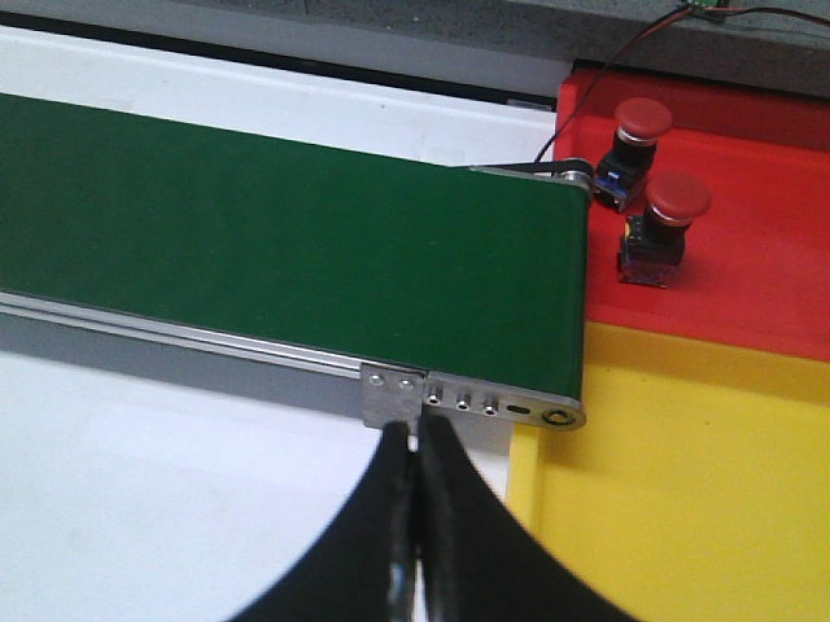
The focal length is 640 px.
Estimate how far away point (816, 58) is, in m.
0.465
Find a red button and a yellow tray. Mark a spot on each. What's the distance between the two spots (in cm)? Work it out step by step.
Red button: at (643, 117), depth: about 43.0 cm
Yellow tray: at (684, 502), depth: about 35.3 cm
Offset in the image plane: about 23.3 cm
Depth offset = 43.0 - 35.3 = 7.7 cm
Straight-line distance = sqrt(offset in the image plane^2 + depth offset^2) = sqrt(23.3^2 + 7.7^2) = 24.5 cm
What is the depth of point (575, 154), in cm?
49.4
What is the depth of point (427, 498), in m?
0.089
